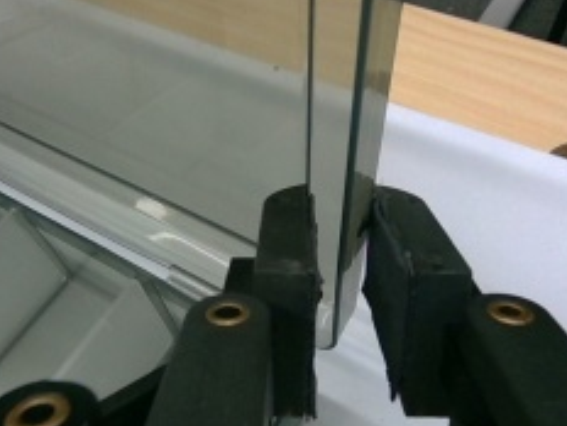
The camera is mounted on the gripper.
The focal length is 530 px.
- How far back from the lens is pixel (125,199)?
- Approximately 156 millimeters.
- Depth to pixel (326,368), please.
- Approximately 165 millimeters.
- Can you measure pixel (380,410) to pixel (79,69)?
- Approximately 126 millimeters.
- Depth ordering question: pixel (521,246) in front of pixel (79,69) relative to the camera? (Y/N)
- N.
- In this picture, how far from the camera is pixel (380,410)?
- Approximately 157 millimeters.
